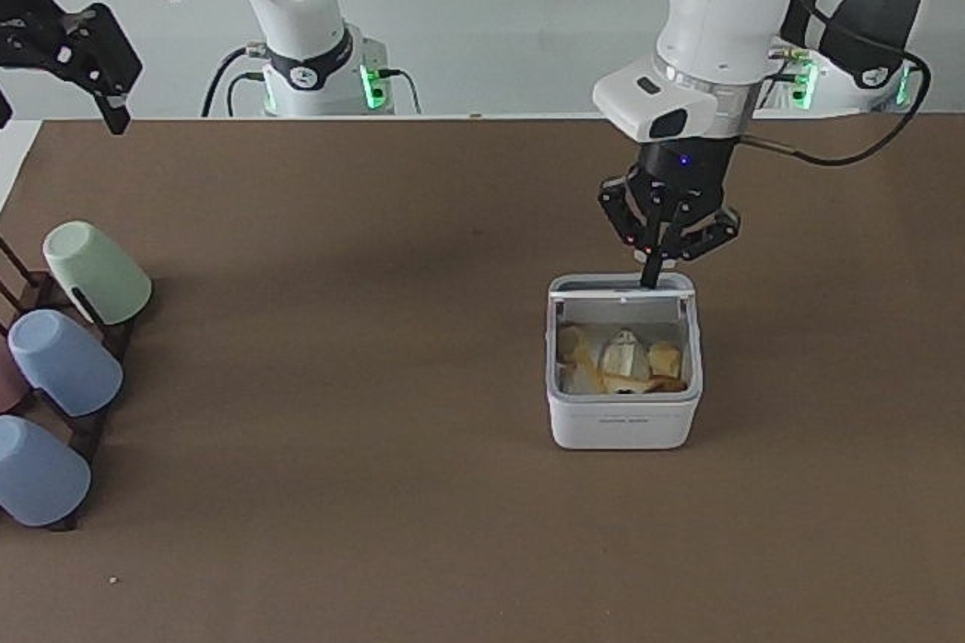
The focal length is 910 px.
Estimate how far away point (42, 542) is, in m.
0.88
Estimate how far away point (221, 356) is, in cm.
101.4
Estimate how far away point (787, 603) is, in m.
0.86
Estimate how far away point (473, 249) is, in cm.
110.9
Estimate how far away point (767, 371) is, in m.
1.02
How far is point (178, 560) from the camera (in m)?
0.88
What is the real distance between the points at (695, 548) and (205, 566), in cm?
47.6
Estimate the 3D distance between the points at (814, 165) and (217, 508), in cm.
82.3
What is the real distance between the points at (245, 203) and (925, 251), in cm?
84.7
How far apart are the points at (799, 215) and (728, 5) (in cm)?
55.2
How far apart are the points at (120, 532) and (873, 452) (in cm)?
76.7
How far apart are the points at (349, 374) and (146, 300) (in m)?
0.25
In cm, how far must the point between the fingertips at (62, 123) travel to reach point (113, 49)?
10.6
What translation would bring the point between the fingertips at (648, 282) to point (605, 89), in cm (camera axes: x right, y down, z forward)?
-4.1, -14.4, -16.0
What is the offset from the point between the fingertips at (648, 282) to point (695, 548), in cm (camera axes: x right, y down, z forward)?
5.0, 26.3, 5.0
